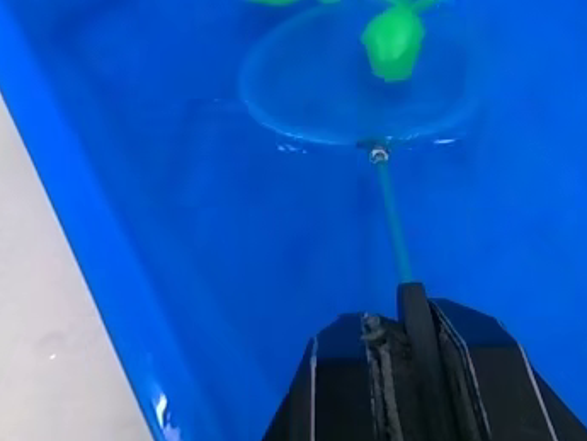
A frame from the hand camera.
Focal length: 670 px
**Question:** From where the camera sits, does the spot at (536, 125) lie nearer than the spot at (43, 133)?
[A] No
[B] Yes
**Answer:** A

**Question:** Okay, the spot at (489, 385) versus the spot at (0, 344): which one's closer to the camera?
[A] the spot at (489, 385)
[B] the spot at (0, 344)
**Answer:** A

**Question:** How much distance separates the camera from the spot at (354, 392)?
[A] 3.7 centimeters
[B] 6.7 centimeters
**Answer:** B

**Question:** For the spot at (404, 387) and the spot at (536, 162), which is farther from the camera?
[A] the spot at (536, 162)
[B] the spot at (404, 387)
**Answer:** A

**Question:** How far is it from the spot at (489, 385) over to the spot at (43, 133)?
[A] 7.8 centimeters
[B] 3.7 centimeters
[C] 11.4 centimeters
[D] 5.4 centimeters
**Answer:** C

